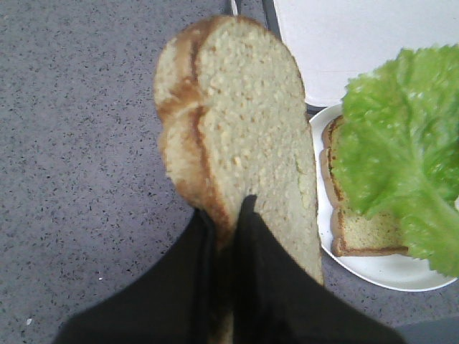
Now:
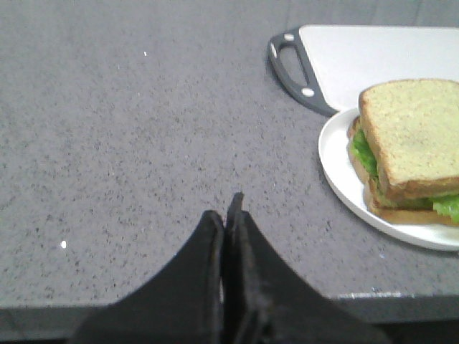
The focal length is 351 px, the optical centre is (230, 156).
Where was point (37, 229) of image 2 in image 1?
out of view
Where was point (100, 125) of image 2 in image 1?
[22, 131]
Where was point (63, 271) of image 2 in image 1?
out of view
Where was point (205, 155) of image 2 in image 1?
[154, 174]
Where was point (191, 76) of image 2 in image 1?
[131, 41]
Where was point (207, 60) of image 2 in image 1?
[151, 12]
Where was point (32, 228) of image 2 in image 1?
out of view
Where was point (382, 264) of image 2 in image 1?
hidden
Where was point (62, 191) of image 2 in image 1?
out of view
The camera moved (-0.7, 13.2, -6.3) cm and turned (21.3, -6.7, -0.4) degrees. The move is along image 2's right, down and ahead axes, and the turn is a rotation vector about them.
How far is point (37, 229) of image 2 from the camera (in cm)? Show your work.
In image 1: out of view, so can't triangulate
Estimated depth ≈ 28.7 cm
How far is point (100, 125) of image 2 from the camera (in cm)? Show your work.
In image 1: (22, 131)
Lens distortion: small
With the camera's turn undone = (22, 131) rotated by (-21.3, 6.7, 0.4) degrees = (67, 261)
Disparity in y = 261 - 125 = 136 px
Pixels from centre = 261 - 156 = 105 px
Depth = (focal length * move down - pixels from centre * move ahead) / disparity = (351 * 13.2 - 105 * (-6.3)) / 136 = (4633.2 - (-661.5)) / 136 = 5294.7 / 136 = 38.9 cm
